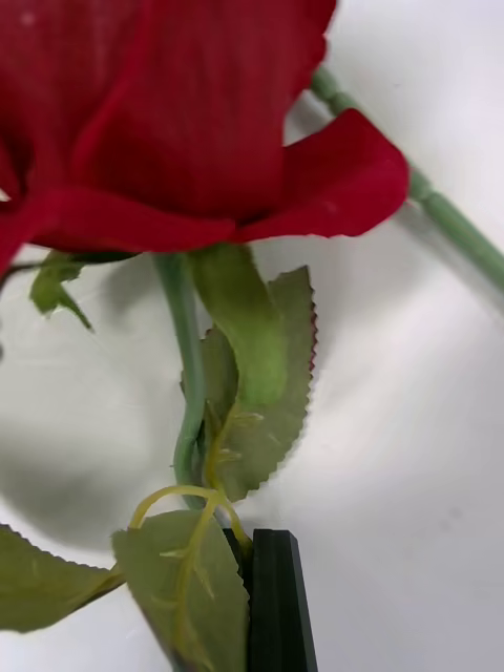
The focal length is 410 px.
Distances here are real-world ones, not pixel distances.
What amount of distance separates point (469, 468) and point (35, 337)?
0.382 ft

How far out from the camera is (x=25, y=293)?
10.5cm

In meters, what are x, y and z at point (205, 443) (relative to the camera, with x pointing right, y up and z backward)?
(-0.011, -0.026, -0.101)

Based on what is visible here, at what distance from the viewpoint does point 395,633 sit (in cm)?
10.5

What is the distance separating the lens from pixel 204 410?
0.10 metres

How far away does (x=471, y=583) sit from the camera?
104 mm

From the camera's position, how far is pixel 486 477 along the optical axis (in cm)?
10.4

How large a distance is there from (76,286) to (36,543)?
0.07 m

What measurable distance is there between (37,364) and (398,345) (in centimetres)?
9.3

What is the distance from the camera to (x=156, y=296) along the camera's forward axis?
0.10 metres

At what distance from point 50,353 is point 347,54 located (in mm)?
108

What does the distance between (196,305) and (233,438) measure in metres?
0.03

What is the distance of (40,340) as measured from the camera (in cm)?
10.6

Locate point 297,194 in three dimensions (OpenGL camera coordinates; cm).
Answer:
(1.0, 3.1, -9.0)

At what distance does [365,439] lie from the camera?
4.12 inches

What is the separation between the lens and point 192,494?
9.9cm

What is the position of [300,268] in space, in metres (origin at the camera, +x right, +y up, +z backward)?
(0.013, 0.017, -0.101)

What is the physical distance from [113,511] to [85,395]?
0.03 m
